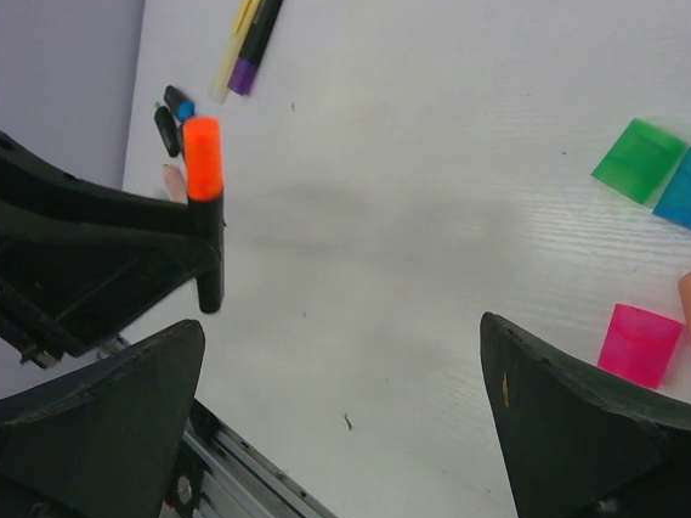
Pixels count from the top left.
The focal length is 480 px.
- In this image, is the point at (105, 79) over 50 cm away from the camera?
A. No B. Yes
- B.
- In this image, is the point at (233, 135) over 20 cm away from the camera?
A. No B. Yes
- B.
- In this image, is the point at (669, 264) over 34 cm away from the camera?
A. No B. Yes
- A.
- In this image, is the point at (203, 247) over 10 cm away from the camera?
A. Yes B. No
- A.
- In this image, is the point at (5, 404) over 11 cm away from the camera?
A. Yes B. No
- B.
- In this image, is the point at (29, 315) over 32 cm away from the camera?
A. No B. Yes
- A.
